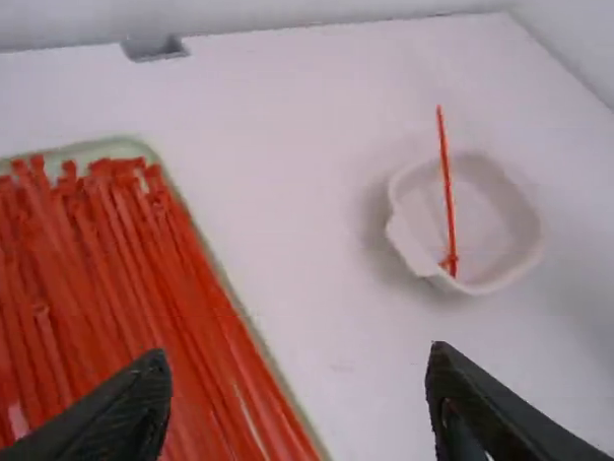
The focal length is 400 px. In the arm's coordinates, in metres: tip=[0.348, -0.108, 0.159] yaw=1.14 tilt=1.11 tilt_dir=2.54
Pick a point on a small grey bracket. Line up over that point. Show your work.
Small grey bracket: at (150, 48)
Spot straight below the gripper: (203, 450)
Offset right in the image: about -0.107 m
Offset up in the image: about 0.371 m
Image right, in the arm's axes = (cos(yaw), sin(yaw)) = (cos(1.14), sin(1.14)) = (0.418, 0.909)
Image up, in the arm's axes = (-sin(yaw), cos(yaw)) = (-0.909, 0.418)
Move = offset right * image right + offset up * image up = -0.107 * (0.418, 0.909) + 0.371 * (-0.909, 0.418) = (-0.382, 0.058) m
Goal = tip + move = (0.348, -0.108) + (-0.382, 0.058) = (-0.034, -0.050) m
Distance to move = sqrt((-0.382)^2 + 0.058^2) = 0.386 m
Lined up before moving (within 0.02 m)? 0.386 >= 0.02, so no
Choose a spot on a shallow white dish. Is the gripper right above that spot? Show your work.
Shallow white dish: at (506, 259)
Spot straight below the gripper: (203, 450)
Offset right in the image: about 0.298 m
Offset up in the image: about 0.188 m
Image right, in the arm's axes = (cos(yaw), sin(yaw)) = (cos(1.14), sin(1.14)) = (0.418, 0.909)
Image up, in the arm's axes = (-sin(yaw), cos(yaw)) = (-0.909, 0.418)
Move = offset right * image right + offset up * image up = 0.298 * (0.418, 0.909) + 0.188 * (-0.909, 0.418) = (-0.046, 0.349) m
Goal = tip + move = (0.348, -0.108) + (-0.046, 0.349) = (0.302, 0.241) m
Distance to move = sqrt((-0.046)^2 + 0.349^2) = 0.352 m
Lined up (within 0.02 m)? 0.352 >= 0.02, so no
